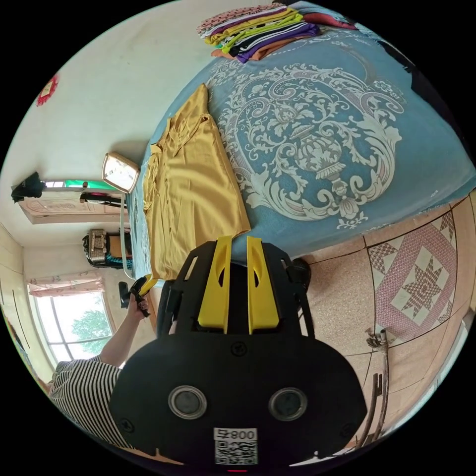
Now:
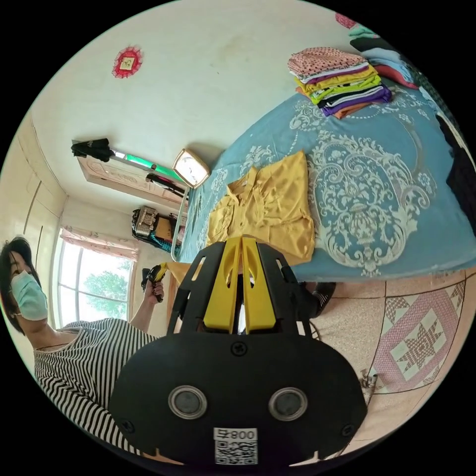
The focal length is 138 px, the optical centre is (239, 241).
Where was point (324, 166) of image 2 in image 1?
[244, 106]
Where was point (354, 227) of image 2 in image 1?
[304, 157]
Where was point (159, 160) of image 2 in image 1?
[88, 175]
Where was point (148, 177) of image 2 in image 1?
[82, 197]
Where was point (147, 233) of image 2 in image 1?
[102, 257]
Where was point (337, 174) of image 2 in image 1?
[262, 106]
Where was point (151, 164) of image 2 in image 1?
[82, 183]
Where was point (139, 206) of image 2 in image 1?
[86, 231]
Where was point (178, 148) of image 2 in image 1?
[102, 154]
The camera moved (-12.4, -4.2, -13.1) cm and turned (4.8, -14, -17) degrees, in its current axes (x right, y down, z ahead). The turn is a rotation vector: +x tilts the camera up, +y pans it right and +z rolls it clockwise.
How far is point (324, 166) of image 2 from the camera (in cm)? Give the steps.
Match in image 1: (244, 106)
Lens distortion: too large to triangulate
Depth ≈ 40.4 cm
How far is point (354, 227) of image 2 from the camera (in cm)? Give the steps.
Match in image 1: (304, 157)
Lens distortion: too large to triangulate
Depth ≈ 29.7 cm
